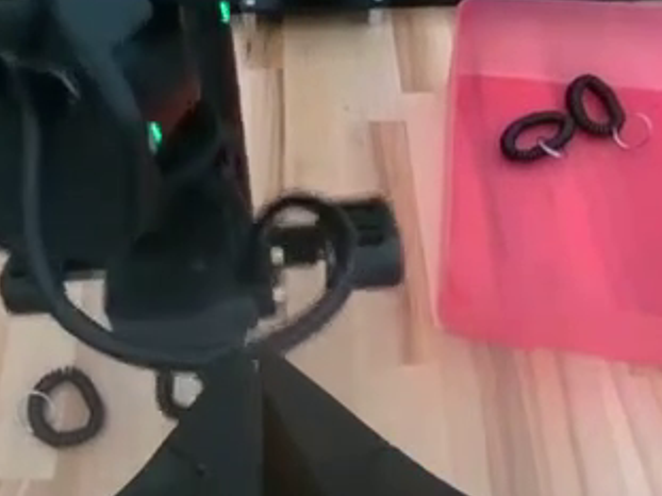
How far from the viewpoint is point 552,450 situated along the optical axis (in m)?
0.424

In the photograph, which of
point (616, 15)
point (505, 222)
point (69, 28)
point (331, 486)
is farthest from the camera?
point (616, 15)

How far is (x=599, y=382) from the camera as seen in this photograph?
0.451 meters

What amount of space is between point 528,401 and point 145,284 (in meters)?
0.280

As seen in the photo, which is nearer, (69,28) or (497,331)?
(69,28)

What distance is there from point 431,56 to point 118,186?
453 mm

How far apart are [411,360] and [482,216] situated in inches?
4.93

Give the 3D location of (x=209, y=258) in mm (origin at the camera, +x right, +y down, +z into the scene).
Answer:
(-45, 4, 249)

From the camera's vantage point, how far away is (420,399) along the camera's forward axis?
1.422ft

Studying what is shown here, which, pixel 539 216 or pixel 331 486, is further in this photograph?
pixel 539 216

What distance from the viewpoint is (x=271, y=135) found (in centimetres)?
54.1

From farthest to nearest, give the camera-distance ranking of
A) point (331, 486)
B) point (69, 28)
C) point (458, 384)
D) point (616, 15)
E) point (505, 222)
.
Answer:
point (616, 15), point (505, 222), point (458, 384), point (69, 28), point (331, 486)

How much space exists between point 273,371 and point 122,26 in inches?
5.21

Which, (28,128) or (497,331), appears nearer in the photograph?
(28,128)

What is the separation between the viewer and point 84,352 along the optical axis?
1.402 feet

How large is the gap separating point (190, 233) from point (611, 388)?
12.09 inches

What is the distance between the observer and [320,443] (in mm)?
76

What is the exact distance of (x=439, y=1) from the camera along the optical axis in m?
0.633

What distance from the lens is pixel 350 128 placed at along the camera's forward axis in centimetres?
55.0

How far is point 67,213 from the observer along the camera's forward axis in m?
0.197

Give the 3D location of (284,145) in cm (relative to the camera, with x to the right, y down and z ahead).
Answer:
(-3.8, -7.8, 53.5)

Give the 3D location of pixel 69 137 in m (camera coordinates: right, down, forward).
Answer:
(-0.073, -0.031, 0.185)

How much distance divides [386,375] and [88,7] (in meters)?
0.313
